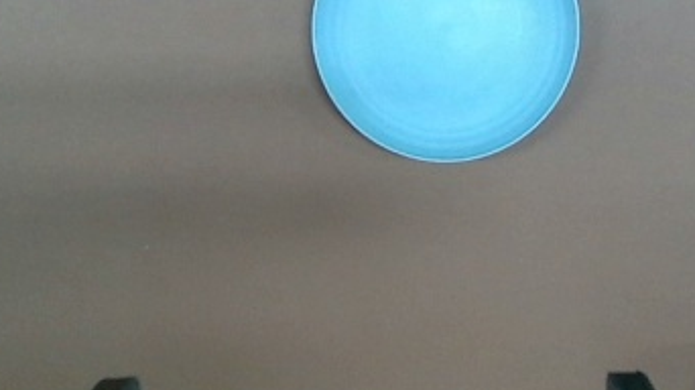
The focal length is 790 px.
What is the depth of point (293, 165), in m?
0.625
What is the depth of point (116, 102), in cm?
62.0
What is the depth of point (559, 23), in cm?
60.1
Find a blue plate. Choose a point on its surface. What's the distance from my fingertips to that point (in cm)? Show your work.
Where the fingertips would meet: at (378, 384), depth ~ 16.4 cm
Blue plate: at (446, 29), depth ~ 60.6 cm
Forward = object depth - fingertip depth = 60.6 - 16.4 = 44.2 cm
Right of the fingertips ~ 2.3 cm
Down from the fingertips ~ -11.3 cm
Distance = sqrt(forward**2 + right**2 + down**2) = sqrt(44.2**2 + 2.3**2 + (-11.3)**2) = 45.7 cm
